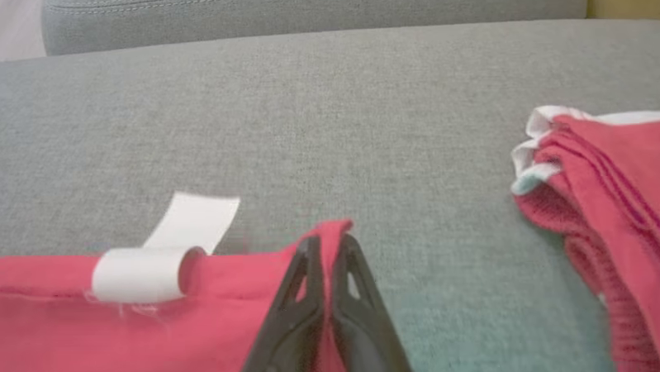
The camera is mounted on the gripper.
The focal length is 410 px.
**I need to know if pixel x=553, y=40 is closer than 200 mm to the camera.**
No.

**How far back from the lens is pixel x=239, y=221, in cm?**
Approx. 16.5 cm.

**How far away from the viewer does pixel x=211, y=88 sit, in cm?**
Approx. 22.8 cm.

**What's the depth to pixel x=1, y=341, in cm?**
Approx. 12.6 cm.

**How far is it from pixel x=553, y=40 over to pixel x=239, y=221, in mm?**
Approx. 216 mm.

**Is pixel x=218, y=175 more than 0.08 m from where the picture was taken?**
Yes.

